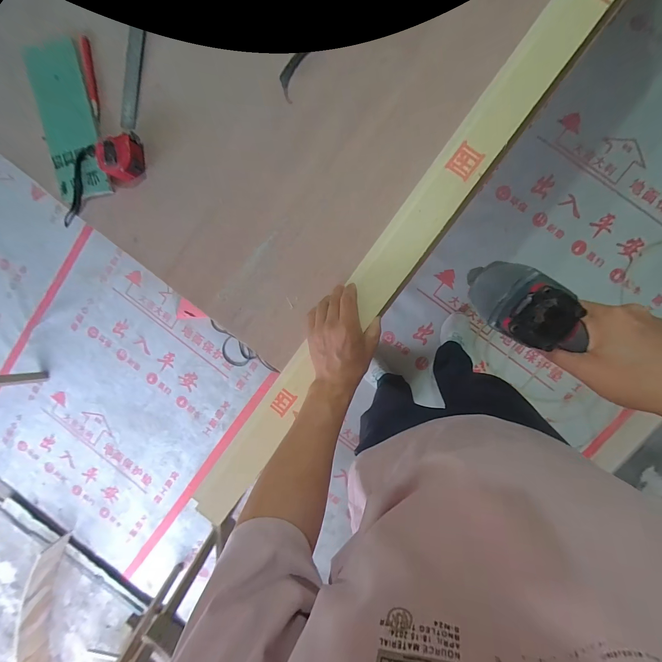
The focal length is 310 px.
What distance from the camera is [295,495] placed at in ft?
1.102

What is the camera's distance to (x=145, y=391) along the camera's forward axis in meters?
1.381

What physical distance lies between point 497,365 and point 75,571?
6.590 ft

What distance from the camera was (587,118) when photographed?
41.61 inches

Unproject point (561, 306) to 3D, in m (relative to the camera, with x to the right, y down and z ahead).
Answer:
(0.192, -0.020, 0.255)

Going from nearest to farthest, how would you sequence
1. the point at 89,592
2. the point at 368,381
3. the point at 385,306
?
the point at 385,306, the point at 368,381, the point at 89,592

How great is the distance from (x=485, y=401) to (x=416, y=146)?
0.502 meters

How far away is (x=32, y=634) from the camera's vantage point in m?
1.322

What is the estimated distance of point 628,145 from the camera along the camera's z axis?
105.8 cm

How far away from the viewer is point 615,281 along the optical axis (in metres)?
1.113

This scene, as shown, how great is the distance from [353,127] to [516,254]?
0.920 metres

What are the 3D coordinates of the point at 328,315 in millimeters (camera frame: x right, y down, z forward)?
(-3, -22, 425)

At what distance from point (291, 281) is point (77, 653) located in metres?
2.101

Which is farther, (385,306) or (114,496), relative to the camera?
(114,496)

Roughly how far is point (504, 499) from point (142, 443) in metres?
1.543

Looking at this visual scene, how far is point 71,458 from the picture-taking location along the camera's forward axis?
142.9cm

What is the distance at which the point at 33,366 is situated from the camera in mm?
1619

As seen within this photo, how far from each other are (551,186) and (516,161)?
0.156 m

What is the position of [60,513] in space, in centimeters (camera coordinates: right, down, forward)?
(-126.2, 85.1, 142.8)

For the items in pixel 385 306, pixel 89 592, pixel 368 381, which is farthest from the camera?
pixel 89 592

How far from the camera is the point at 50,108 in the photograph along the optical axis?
51.8 cm

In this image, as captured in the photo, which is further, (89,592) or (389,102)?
(89,592)

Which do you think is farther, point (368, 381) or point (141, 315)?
point (141, 315)
